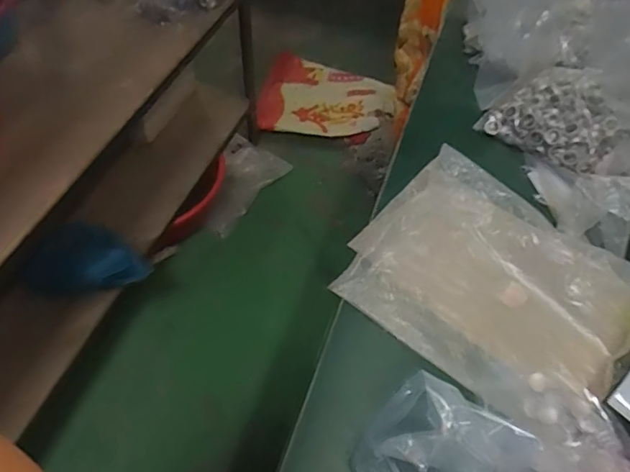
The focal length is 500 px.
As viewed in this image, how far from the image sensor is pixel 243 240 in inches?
58.83

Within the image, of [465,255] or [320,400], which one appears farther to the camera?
[465,255]

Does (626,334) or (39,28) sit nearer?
(626,334)

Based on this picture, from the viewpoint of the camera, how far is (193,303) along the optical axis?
4.526ft

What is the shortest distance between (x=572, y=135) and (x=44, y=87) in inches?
36.85

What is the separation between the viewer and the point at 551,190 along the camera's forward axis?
0.790 meters

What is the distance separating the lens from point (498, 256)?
719mm

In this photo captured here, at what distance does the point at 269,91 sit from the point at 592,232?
135.8 centimetres

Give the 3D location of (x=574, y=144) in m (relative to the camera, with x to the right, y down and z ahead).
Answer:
(0.407, -0.143, 0.788)

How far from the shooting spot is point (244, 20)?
1.338 metres

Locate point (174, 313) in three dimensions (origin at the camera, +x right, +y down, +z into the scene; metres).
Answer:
(-0.379, 0.208, 1.353)

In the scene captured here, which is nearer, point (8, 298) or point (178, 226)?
point (8, 298)

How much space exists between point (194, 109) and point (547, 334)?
1.095 m

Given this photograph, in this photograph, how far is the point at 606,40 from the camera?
0.810 meters

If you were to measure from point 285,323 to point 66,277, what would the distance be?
0.566 m

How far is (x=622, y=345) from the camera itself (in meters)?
0.644

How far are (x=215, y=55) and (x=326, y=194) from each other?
592 mm

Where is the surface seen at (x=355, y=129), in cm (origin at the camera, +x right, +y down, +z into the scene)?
(13.8, -36.1, 170.8)

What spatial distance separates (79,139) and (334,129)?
964 millimetres

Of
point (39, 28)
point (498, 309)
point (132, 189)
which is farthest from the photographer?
point (132, 189)

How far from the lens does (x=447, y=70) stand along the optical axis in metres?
0.915

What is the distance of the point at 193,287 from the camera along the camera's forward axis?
1401 mm

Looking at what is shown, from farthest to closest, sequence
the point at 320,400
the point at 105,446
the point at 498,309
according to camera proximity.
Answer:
the point at 105,446 > the point at 498,309 > the point at 320,400
